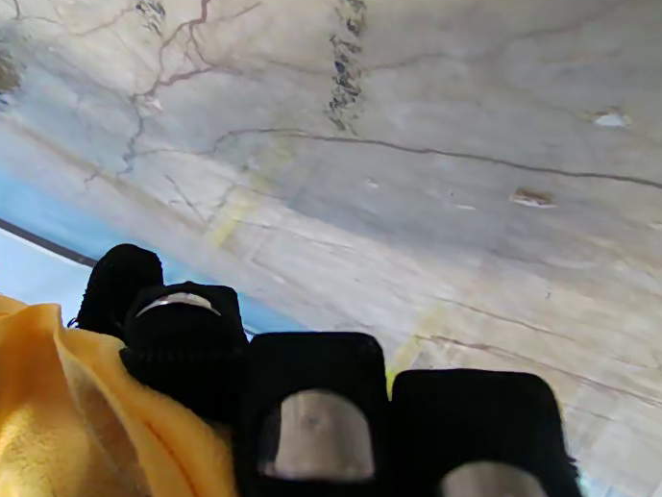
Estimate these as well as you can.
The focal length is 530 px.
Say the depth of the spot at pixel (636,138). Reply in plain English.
10.0 cm from the camera.
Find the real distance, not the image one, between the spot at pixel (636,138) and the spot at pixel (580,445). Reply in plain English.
Approximately 26.1 cm.
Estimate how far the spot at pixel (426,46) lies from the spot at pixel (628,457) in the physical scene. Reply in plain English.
25.8 cm or so.
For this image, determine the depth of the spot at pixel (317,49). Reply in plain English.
About 11.7 cm.
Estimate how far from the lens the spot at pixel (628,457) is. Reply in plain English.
The depth is 28.3 cm.
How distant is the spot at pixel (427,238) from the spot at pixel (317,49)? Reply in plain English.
They're about 7.7 cm apart.
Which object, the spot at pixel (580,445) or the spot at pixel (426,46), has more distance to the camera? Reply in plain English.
The spot at pixel (580,445) is deeper.
